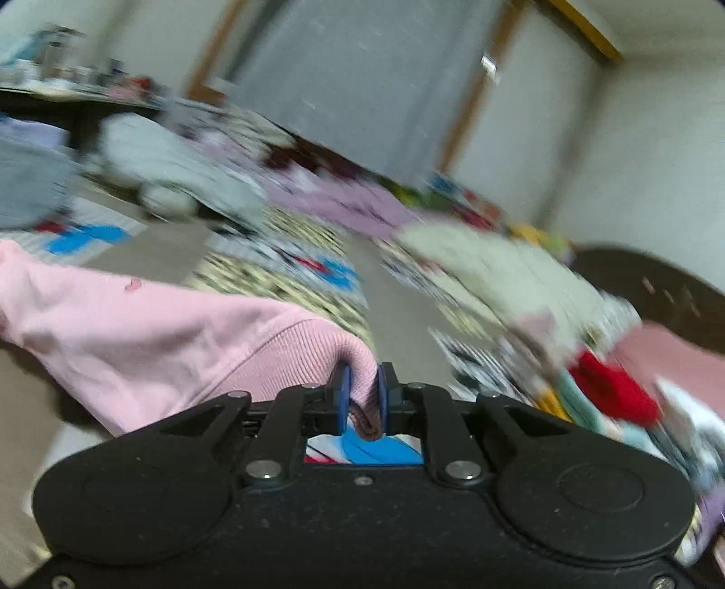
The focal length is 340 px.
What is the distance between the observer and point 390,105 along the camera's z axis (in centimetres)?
157.5

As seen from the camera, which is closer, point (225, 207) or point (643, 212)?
point (225, 207)

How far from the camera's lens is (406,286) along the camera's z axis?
1008mm

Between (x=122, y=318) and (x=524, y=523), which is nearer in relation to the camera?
(x=524, y=523)

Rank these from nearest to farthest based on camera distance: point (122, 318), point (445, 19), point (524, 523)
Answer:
point (524, 523), point (122, 318), point (445, 19)

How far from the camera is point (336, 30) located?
1364 mm

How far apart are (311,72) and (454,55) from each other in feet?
2.569

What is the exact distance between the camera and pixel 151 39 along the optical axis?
1236 mm

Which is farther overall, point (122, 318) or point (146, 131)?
point (146, 131)

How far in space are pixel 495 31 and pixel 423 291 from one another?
1733mm

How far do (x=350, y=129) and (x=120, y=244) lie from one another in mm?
1399

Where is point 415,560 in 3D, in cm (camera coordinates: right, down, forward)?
(0.8, 4.0, 3.8)

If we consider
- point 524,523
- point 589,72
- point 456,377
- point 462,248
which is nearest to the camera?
point 524,523

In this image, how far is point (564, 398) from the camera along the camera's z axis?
546mm

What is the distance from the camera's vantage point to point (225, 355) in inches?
6.13

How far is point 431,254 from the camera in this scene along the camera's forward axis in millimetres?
1252

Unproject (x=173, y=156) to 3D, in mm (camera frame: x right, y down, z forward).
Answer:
(-470, -332, 688)

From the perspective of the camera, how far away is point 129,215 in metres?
0.594

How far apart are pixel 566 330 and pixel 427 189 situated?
44.62 inches

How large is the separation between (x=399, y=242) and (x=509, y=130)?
1.153 metres

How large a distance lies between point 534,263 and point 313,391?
4.118 ft

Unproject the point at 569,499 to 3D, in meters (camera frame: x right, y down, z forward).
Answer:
(0.037, 0.038, 0.044)

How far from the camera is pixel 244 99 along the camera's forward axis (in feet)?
4.783
